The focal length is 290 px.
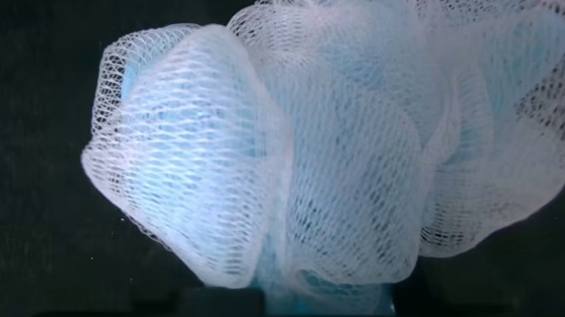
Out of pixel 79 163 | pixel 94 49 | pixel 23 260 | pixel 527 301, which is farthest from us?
pixel 527 301

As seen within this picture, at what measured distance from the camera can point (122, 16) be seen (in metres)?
0.114

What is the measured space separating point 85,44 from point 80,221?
9.1 cm

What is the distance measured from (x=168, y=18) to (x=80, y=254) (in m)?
0.137

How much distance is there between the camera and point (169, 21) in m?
0.114

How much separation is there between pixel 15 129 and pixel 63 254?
7.4 centimetres

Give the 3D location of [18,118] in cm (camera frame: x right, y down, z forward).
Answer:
(-11.9, -1.8, 12.8)

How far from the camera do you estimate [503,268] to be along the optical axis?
0.174m

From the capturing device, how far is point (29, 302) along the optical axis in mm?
174

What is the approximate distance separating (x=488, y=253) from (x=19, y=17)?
0.839 feet

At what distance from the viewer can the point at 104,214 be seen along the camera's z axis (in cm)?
15.1

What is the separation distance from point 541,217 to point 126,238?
23.1 cm

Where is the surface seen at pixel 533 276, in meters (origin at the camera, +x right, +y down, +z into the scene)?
(0.155, 0.073, 0.179)

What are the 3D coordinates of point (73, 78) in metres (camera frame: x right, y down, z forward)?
(-0.089, -0.034, 0.122)

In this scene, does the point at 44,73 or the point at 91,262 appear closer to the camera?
the point at 44,73

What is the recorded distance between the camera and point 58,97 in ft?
0.411

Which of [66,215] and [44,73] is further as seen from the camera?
[66,215]

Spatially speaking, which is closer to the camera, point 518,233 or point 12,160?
point 12,160

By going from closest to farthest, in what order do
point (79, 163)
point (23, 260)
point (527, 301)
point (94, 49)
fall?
point (94, 49)
point (79, 163)
point (23, 260)
point (527, 301)

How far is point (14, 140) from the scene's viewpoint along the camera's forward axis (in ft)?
0.434

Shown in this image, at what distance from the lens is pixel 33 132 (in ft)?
0.430

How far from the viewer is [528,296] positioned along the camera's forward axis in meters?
0.185

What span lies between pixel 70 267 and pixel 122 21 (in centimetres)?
14.0
